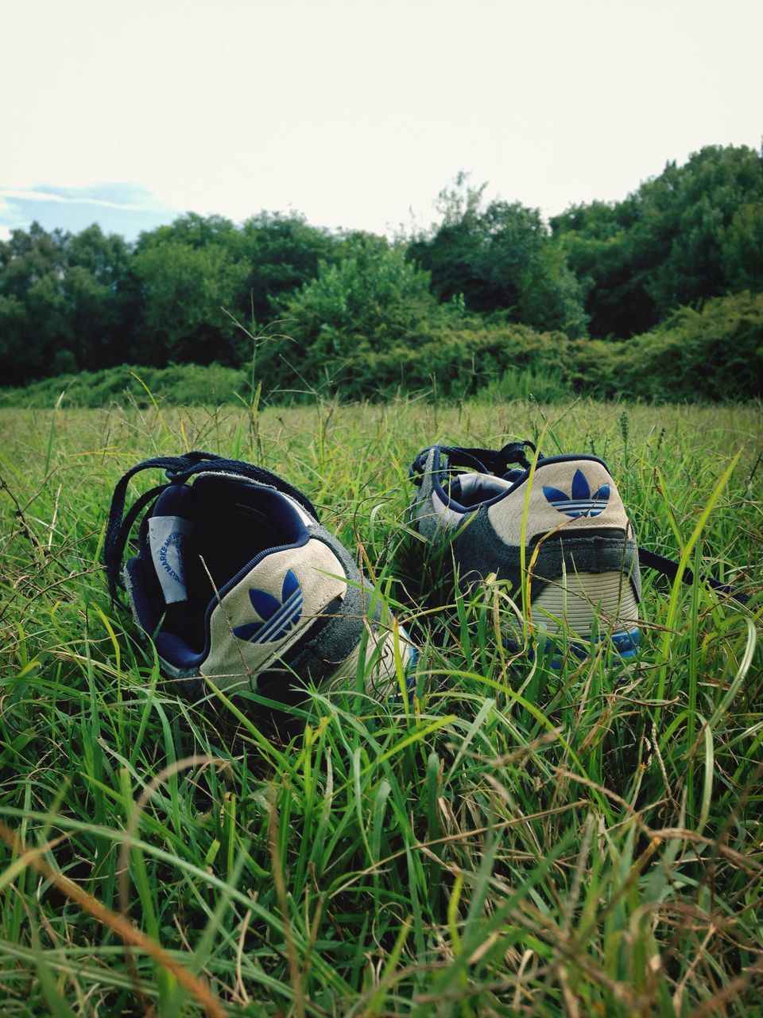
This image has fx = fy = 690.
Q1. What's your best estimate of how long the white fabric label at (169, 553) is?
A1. Looks like 2.0 in.

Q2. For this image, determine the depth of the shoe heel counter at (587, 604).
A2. The shoe heel counter at (587, 604) sits about 15.0 in away.

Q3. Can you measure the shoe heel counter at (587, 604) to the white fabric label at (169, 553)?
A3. I get 9.4 in.

